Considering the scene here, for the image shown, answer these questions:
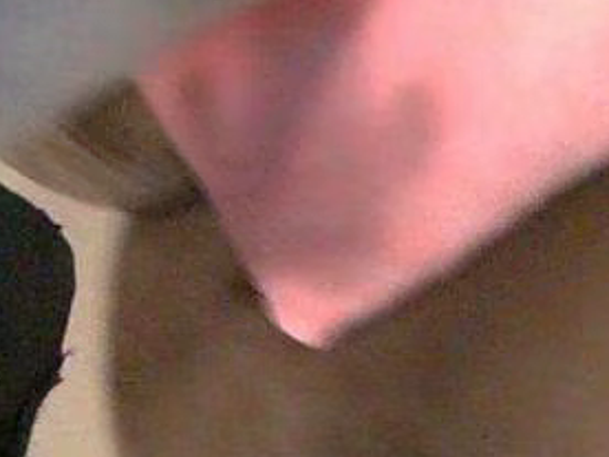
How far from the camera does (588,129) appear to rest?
0.392m

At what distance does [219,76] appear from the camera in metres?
0.382

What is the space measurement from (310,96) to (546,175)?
111mm

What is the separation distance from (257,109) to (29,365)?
0.307 metres

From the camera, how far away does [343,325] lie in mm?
437

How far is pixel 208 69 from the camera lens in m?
0.382

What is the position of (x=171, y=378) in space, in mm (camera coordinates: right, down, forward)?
(-77, 86, 527)

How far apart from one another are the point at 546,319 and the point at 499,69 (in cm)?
11.5

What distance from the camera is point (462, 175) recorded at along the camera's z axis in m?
0.387

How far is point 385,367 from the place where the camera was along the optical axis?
0.441 meters

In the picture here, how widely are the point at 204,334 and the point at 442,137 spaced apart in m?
0.208

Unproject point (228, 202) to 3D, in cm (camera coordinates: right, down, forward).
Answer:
(-3.5, -1.2, 41.1)

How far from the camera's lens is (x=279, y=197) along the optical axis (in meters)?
0.401

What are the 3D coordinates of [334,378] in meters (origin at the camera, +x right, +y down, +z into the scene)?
(0.015, 0.074, 0.456)

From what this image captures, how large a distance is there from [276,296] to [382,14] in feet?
0.469

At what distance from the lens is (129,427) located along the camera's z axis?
543 mm

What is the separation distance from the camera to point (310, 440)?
0.453 metres

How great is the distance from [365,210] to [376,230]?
10mm
